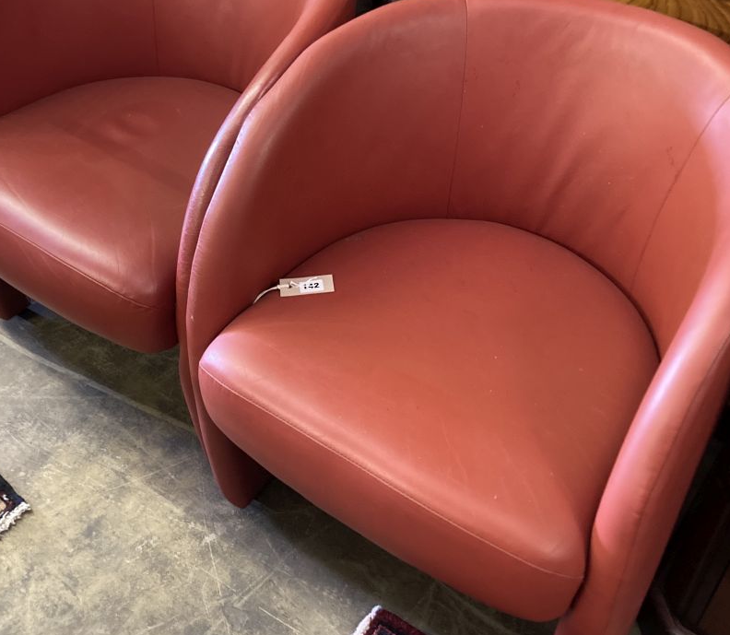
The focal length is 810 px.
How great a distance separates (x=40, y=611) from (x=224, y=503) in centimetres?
34

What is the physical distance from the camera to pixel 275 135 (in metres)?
1.09

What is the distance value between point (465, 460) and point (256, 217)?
43cm

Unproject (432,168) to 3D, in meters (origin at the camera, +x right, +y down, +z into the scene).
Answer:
(0.11, -0.23, 1.26)

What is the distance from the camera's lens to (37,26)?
151 centimetres

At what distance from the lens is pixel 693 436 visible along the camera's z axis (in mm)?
861

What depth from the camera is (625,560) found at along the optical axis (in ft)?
2.93

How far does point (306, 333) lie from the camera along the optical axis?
1.13m

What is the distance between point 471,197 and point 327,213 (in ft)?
0.79

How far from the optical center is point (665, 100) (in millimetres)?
1071

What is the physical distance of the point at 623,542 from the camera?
34.7 inches

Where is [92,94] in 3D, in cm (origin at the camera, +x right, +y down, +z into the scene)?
(-55, -45, 161)

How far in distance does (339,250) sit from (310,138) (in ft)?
0.69

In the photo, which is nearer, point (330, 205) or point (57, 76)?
point (330, 205)

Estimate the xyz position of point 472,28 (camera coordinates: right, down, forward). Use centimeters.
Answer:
(16, -42, 116)

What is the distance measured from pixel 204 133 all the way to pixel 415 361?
0.70 m

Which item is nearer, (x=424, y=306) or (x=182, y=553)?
(x=424, y=306)

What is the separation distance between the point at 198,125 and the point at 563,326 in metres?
0.81

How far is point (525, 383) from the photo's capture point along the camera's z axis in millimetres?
1075

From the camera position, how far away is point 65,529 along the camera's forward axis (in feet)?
4.67
